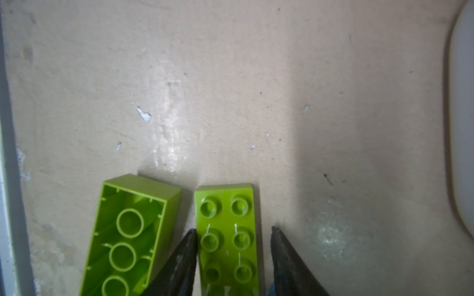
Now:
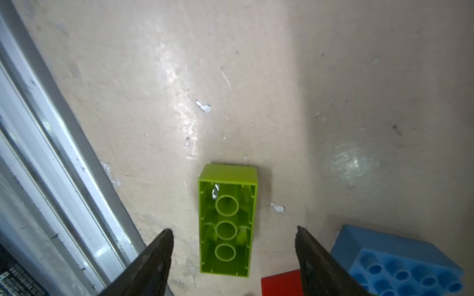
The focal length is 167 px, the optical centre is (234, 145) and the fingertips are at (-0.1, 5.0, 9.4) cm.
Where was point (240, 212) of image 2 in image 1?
[146, 236]
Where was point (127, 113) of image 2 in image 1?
[65, 104]
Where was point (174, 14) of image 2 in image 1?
[137, 30]
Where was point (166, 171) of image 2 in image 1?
[86, 175]
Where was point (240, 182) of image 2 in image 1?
[148, 195]
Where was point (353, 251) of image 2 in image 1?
out of view
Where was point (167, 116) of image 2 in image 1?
[105, 116]
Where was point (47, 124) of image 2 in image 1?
out of view
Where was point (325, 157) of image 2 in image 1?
[257, 194]
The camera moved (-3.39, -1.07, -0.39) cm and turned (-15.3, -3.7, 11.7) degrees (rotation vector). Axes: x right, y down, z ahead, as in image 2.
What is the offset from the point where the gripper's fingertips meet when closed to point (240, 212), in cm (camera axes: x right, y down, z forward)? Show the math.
In image 1: (146, 236)
Lens distortion: small
With the camera's turn undone = (146, 236) rotated by (15.3, 3.7, -11.7) degrees = (181, 195)
Shift in x = 181 − 240 = -59 px
Pixels from centre = 181 − 234 = -53 px
Depth = (focal length × move right − pixels from centre × move ahead) / shift = (167 × (-3.39) − (-53) × (-0.39)) / (-59) = (-566.13 − 20.67) / (-59) = -586.8 / (-59) = 9.9 cm
Right of the camera ≈ 0.4 cm
Down from the camera ≈ 3.7 cm
From the fingertips = (right, down, depth) − fingertips = (0.4, 3.7, 9.9) − (-0.1, 5.0, 9.4) = (0.5, -1.3, 0.5) cm
Between the fingers? maybe
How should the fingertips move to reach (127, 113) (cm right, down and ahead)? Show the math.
In image 1: (65, 104)
Lens distortion: small
With the camera's turn undone = (65, 104) rotated by (15.3, 3.7, -11.7) degrees = (65, 93)
Shift in x = 65 − 127 = -62 px
Pixels from centre = 65 − 234 = -169 px
Depth = (focal length × move right − pixels from centre × move ahead) / shift = (167 × (-3.39) − (-169) × (-0.39)) / (-62) = (-566.13 − 65.91) / (-62) = -632.04 / (-62) = 10.2 cm
Right of the camera ≈ -6.5 cm
Down from the camera ≈ -1.8 cm
From the fingertips = (right, down, depth) − fingertips = (-6.5, -1.8, 10.2) − (-0.1, 5.0, 9.4) = (-6.4, -6.8, 0.8) cm
Between the fingers? no
